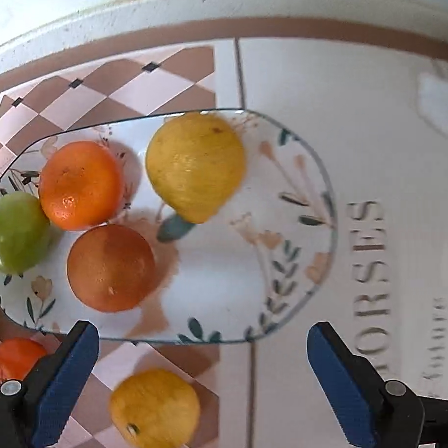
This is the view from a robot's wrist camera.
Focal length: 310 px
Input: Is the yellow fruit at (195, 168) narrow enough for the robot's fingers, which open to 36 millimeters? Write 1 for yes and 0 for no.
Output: 0
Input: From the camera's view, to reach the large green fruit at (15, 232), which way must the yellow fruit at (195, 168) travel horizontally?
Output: left
